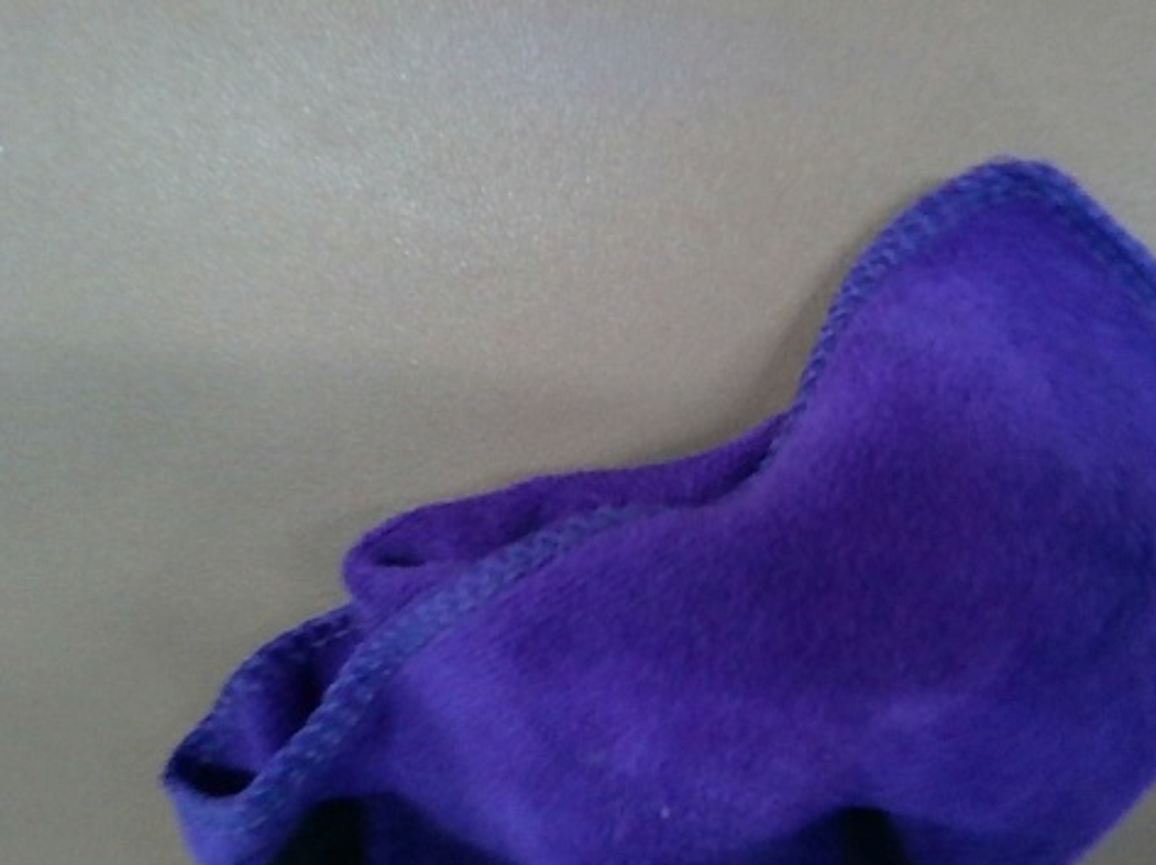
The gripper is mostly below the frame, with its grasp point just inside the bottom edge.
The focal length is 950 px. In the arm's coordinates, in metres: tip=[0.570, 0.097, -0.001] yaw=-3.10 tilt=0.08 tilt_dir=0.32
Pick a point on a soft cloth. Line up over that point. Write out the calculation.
Soft cloth: at (961, 592)
Where the gripper would land: (608, 836)
Offset right in the picture ≈ 0.053 m
Offset up in the picture ≈ 0.050 m
Picture right, in the arm's axes = (cos(yaw), sin(yaw)) = (cos(-3.10), sin(-3.10)) = (-0.999, -0.042)
Picture up, in the arm's axes = (-sin(yaw), cos(yaw)) = (0.042, -0.999)
Move = offset right × picture right + offset up × picture up = 0.053 × (-0.999, -0.042) + 0.050 × (0.042, -0.999) = (-0.051, -0.052) m
Goal = tip + move = (0.570, 0.097) + (-0.051, -0.052) = (0.519, 0.045) m
Length of the move = √((-0.051)² + (-0.052)²) = 0.073 m
Lined up before the move (within 0.02 m)? 0.073 ≥ 0.02, so no
